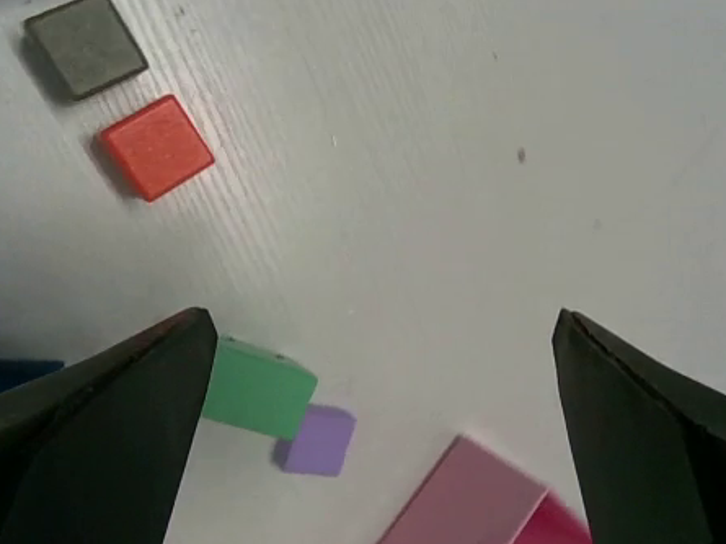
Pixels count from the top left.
If one arm comes in from the left edge of the photo and another from the right, which arm is nearer to the red cube located at (157, 146), right or left?
Left.

If this photo were rotated 180 degrees, which would then sit nearer the top edge, the red cube located at (157, 146) or the green brick located at (258, 391)?
The green brick.

